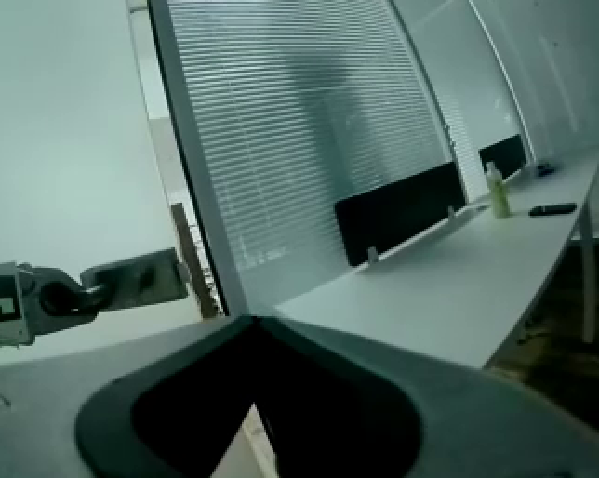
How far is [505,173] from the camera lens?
61.21 inches

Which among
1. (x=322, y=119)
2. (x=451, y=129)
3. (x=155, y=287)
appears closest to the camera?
(x=155, y=287)

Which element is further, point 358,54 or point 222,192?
point 358,54

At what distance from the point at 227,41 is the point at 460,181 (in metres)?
1.242

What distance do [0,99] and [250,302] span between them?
0.961m

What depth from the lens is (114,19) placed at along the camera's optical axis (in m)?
0.586

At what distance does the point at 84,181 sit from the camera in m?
0.608

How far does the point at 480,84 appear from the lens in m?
1.564

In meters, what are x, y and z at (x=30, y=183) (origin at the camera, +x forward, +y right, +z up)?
(0.535, -0.709, 0.112)

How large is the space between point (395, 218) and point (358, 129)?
14.75 inches

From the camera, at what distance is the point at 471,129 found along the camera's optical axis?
4.712ft

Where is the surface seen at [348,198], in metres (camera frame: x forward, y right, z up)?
(0.955, 0.170, 0.136)

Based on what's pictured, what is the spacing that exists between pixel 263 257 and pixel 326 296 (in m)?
0.221

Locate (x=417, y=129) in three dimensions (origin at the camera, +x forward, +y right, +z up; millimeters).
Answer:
(1222, 571, 493)

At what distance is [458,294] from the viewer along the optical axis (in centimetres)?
61.7

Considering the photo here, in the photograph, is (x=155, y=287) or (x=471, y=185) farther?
(x=471, y=185)

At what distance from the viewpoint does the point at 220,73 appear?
2.533 feet

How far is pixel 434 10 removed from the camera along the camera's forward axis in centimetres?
138.2

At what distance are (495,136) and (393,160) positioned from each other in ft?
3.467

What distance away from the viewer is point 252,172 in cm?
83.6

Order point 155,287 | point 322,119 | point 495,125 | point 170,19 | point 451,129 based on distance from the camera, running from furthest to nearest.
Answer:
point 495,125 → point 451,129 → point 322,119 → point 170,19 → point 155,287

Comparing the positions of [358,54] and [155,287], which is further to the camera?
[358,54]

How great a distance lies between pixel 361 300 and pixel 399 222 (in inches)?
17.19
